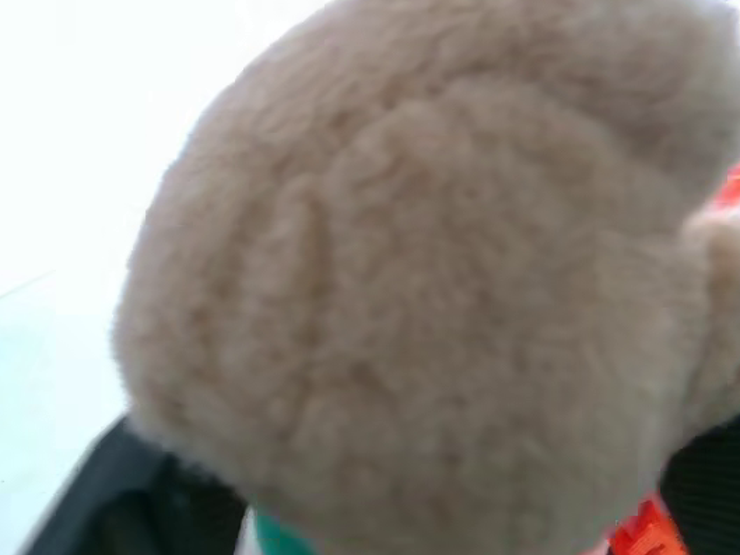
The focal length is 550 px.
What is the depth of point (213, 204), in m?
0.055
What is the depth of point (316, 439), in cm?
5.4
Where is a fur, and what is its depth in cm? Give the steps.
Position in the image: (439, 302)
Edge pixels: (230, 480), (735, 19)
Apparent span = √((735 - 230)² + (480 - 19)²) = 684 px
True span ≈ 7.0 cm
Distance = focal length × true span / apparent span = 550 × 7.0 / 684 = 5.6 cm
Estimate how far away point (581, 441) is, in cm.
5.5
